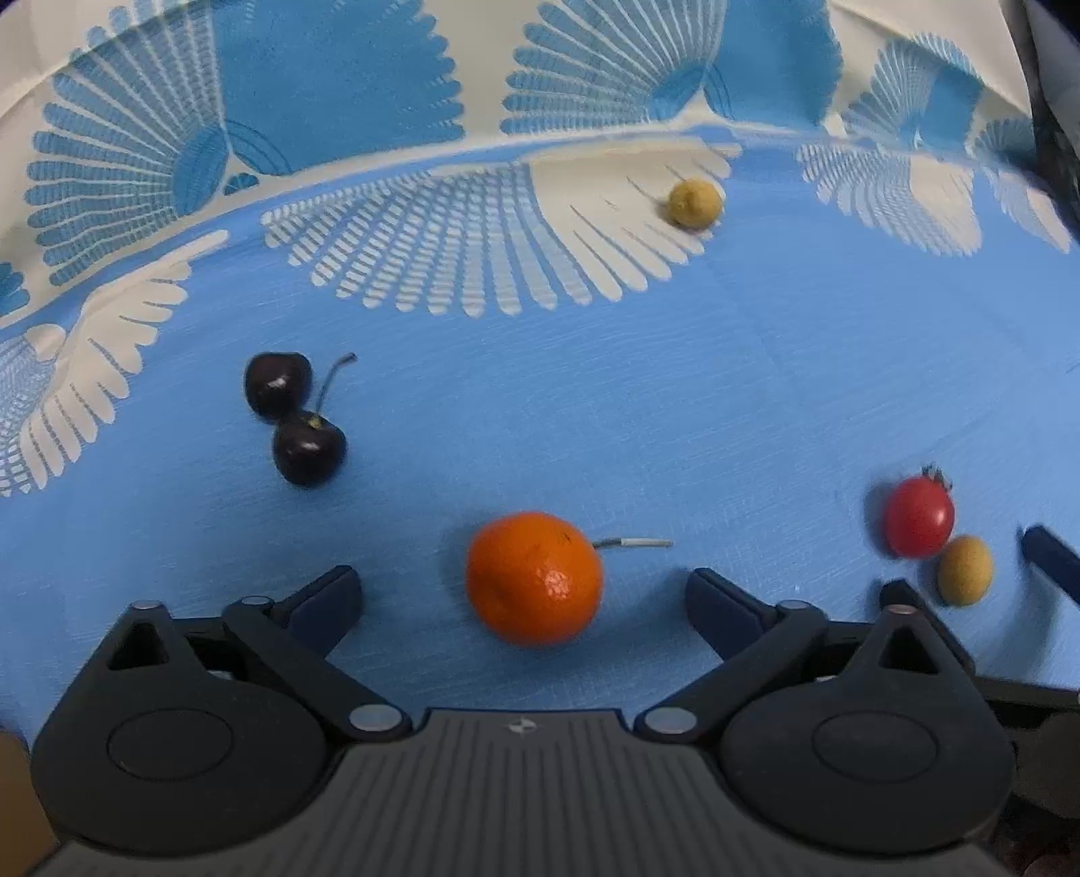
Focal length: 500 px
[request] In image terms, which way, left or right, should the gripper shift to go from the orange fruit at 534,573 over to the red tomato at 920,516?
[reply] right
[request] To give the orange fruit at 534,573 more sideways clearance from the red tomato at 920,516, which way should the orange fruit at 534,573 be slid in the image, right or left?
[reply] left
